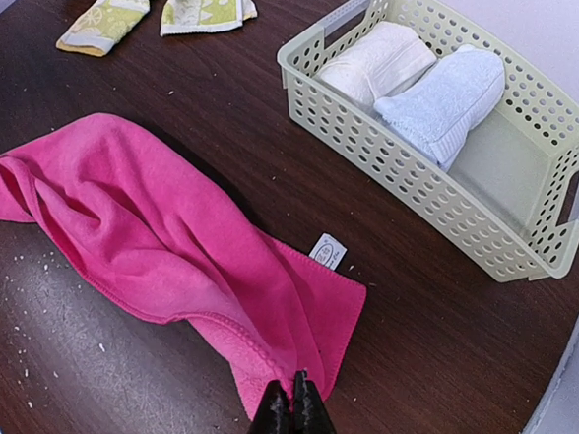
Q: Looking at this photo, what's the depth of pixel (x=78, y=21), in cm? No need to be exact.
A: 38
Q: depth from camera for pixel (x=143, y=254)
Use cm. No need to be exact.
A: 25
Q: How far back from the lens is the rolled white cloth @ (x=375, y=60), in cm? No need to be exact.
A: 28
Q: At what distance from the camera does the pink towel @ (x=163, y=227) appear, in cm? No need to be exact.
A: 27
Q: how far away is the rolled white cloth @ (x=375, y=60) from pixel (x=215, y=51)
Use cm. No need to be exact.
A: 19
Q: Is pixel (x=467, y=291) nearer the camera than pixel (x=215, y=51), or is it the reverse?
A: pixel (x=467, y=291)
